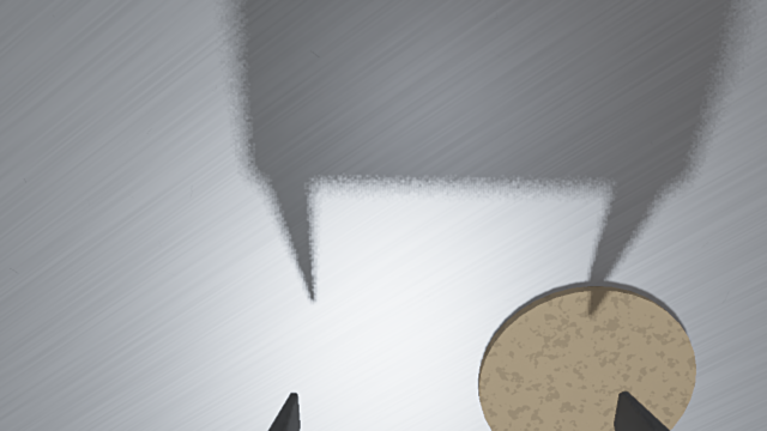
> wrist view, fingers at the point at (394, 302), up or down?
up
> Could you tell me how far to the left or right the coaster @ (585, 363) is from the fingers (mm)? Use signs: + is right.
+58
> Relative to the gripper, how far over to the left or right is the point at (394, 302) (mm)? Use signs: + is right.
-21
> how far ahead of the gripper tips is the coaster @ (585, 363) along its axis
(Unit: mm)
36
> How far should the fingers shift up or down, in the wrist frame, to be in line with the point at (254, 1) (mm)? Use signs: + is down.
-131
> Which direction along the image's vertical axis must the gripper shift to point at the point at (162, 34)?
up
